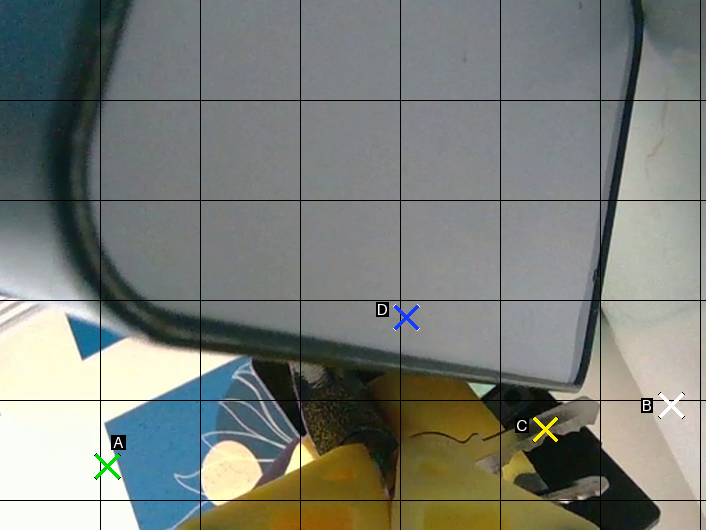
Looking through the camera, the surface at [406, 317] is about 85 mm away.
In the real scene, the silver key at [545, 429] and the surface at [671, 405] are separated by 370 mm, point to point.
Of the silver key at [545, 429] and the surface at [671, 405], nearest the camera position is the silver key at [545, 429].
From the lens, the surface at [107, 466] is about 878 mm away.
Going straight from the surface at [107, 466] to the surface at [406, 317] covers 940 mm.
